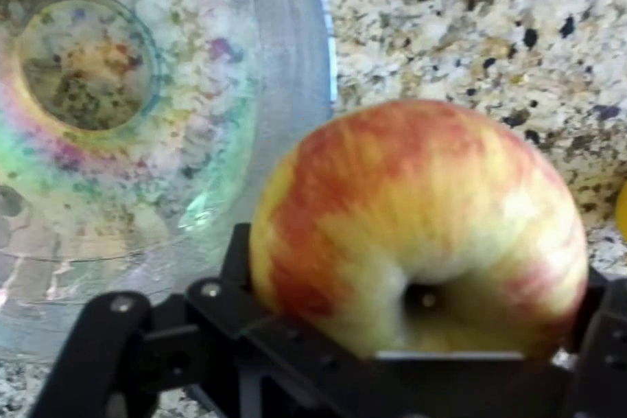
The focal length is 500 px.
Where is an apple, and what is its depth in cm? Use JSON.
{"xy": [416, 203], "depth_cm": 10.0}
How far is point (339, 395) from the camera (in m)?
0.077
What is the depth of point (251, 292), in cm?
12.6
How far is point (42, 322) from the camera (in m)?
0.305
